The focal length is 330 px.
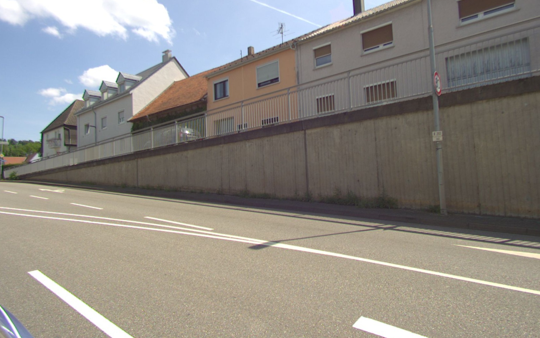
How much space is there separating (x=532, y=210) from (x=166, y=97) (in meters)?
32.1

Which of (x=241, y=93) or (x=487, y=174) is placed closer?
(x=487, y=174)

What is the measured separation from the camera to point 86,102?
40.2 metres

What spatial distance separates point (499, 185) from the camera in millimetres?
7677

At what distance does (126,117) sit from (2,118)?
2238 centimetres

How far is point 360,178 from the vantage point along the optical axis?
9.96m

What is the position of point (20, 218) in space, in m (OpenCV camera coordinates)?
(-7.24, 1.40, 9.63)

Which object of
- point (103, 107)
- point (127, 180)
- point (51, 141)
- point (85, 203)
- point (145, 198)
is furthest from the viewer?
point (51, 141)

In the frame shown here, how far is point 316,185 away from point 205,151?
19.9 feet

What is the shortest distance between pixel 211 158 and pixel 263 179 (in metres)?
3.29

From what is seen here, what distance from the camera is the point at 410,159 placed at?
29.5 feet

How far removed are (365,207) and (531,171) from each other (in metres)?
3.92

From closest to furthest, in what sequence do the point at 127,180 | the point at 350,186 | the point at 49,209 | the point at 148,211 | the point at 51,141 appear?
the point at 350,186, the point at 148,211, the point at 49,209, the point at 127,180, the point at 51,141

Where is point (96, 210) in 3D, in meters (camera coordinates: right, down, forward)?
(-5.98, 1.37, 11.40)

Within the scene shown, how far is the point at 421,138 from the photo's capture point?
28.8 feet

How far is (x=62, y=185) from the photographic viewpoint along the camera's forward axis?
1021 inches

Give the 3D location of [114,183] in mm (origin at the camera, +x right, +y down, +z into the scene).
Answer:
(-9892, 884, 21015)

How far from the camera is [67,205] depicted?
42.4 ft

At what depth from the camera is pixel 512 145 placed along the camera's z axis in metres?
7.50

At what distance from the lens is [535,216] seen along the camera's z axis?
7.23 m

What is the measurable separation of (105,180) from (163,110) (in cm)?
947

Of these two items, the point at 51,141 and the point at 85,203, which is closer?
the point at 85,203

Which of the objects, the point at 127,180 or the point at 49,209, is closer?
the point at 49,209
